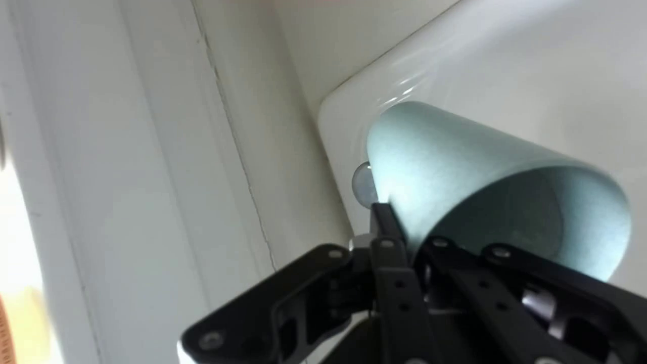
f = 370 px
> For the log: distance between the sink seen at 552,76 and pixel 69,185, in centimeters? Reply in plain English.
The real-world distance between the sink seen at 552,76 and pixel 69,185 is approximately 34.4 centimeters.
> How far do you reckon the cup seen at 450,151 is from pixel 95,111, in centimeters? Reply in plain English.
The straight-line distance between the cup seen at 450,151 and pixel 95,111 is 27.2 centimeters.
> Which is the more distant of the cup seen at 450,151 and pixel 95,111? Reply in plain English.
Between the cup seen at 450,151 and pixel 95,111, the greater distance from the camera belongs to pixel 95,111.
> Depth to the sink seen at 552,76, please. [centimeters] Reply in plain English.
The sink seen at 552,76 lies at roughly 25.4 centimeters from the camera.
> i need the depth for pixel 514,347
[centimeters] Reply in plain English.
From the viewpoint of this photo, pixel 514,347 is 7.4 centimeters away.
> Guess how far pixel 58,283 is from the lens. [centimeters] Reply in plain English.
The distance from the camera to pixel 58,283 comes out to 23.9 centimeters.
